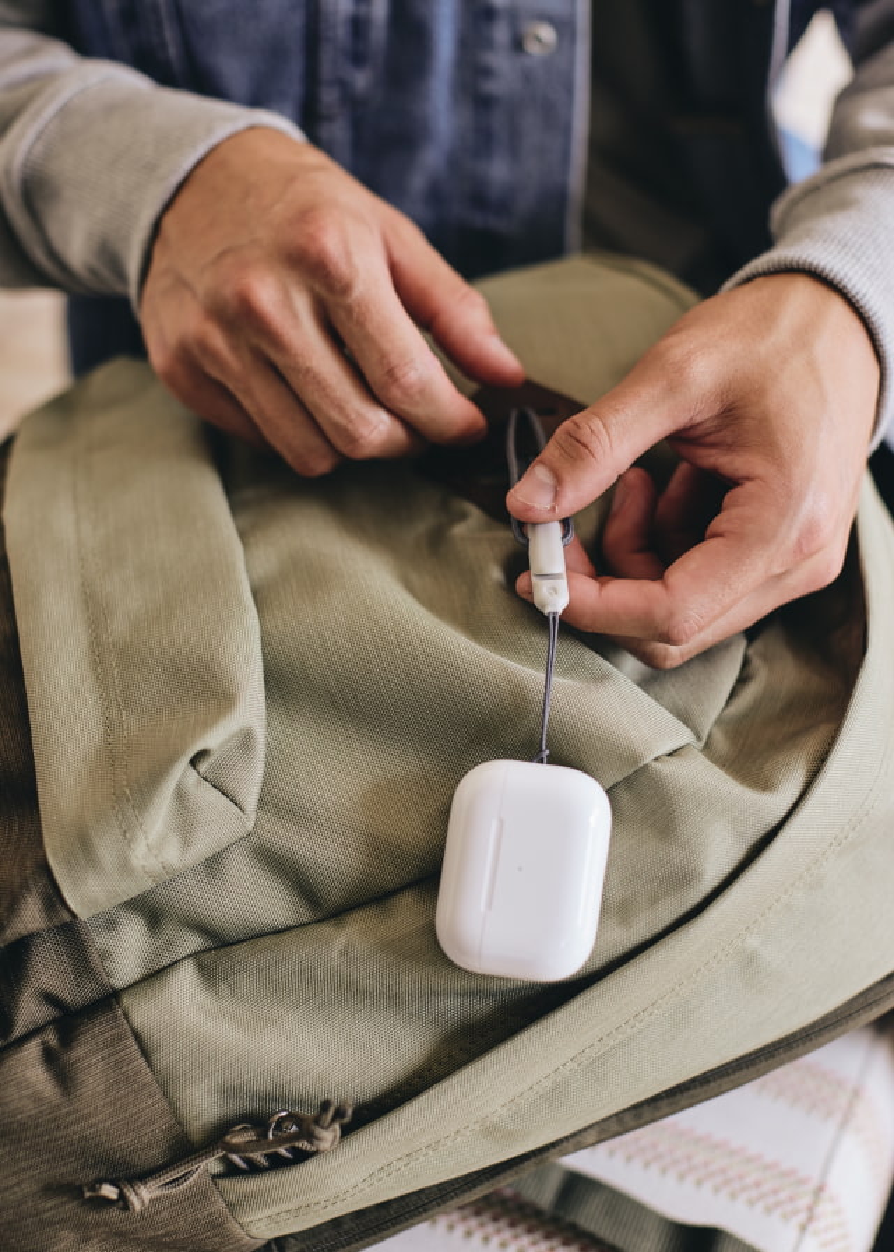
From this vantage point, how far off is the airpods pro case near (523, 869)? Approximately 37.5 centimetres.
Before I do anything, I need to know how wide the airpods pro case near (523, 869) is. Approximately 6.0 centimetres.
